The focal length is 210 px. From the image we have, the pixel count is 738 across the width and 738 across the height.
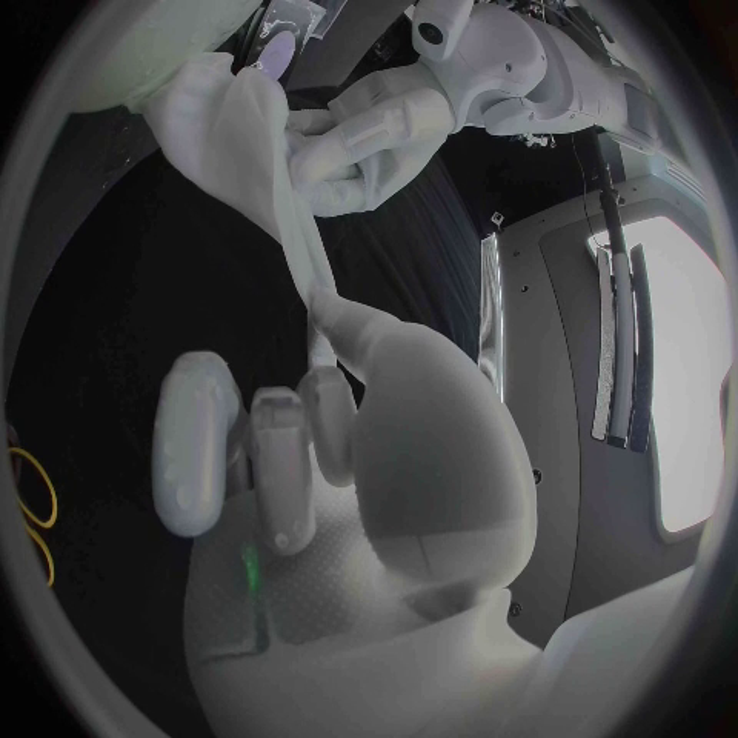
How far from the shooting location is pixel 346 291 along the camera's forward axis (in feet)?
2.359

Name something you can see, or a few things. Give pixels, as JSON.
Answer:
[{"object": "mask", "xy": [254, 154]}]

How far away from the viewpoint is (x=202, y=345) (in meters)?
0.388
